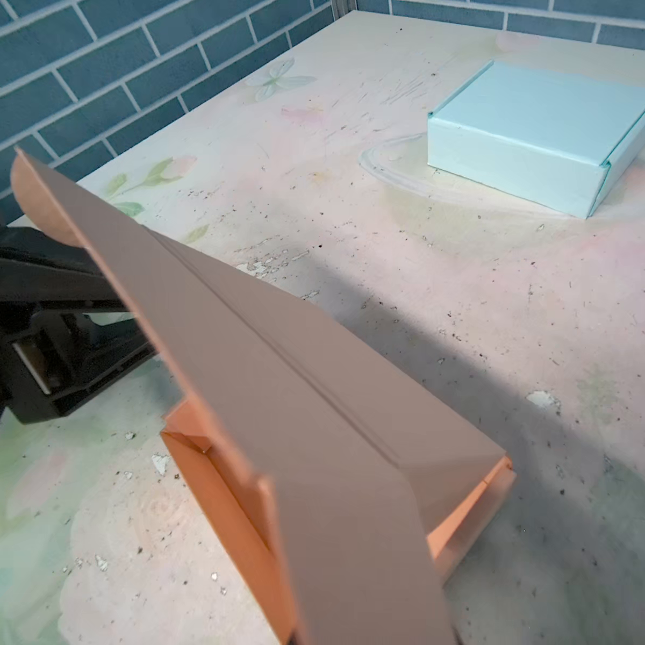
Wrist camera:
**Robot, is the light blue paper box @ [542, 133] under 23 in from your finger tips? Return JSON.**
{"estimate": true}

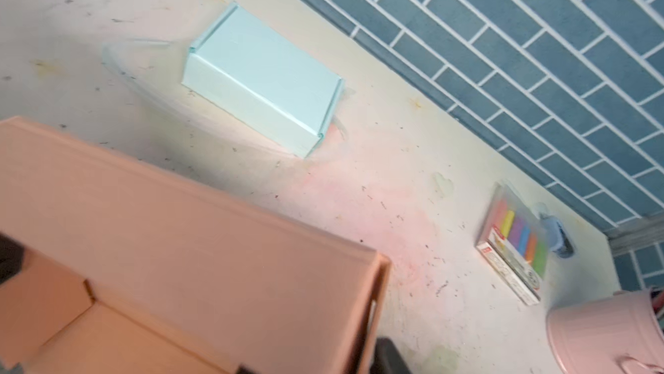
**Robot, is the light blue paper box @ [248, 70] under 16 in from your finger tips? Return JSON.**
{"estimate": true}

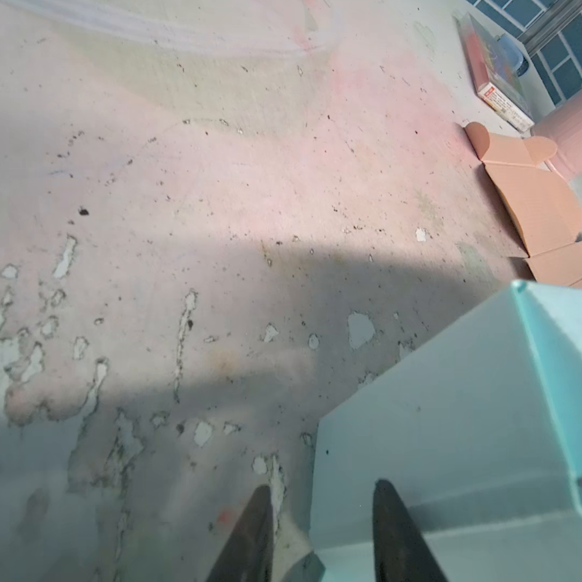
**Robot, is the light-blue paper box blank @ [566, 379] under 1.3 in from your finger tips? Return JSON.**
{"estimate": false}

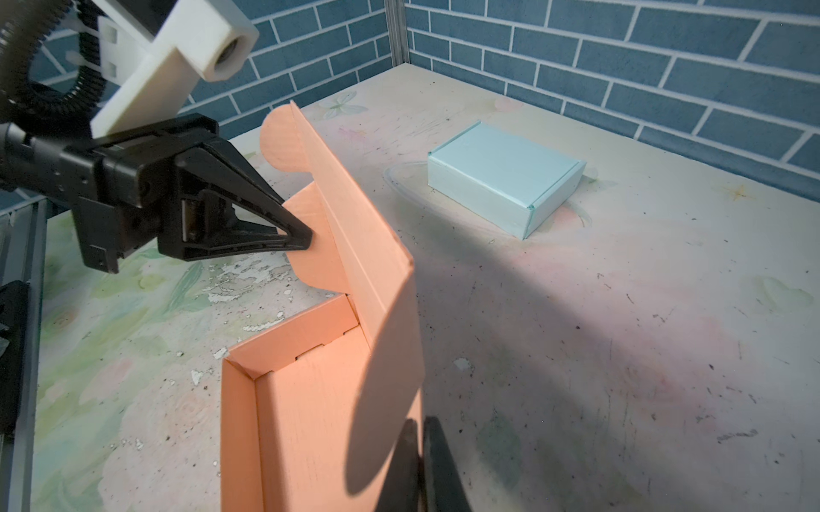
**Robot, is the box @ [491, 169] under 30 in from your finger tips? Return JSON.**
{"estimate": true}

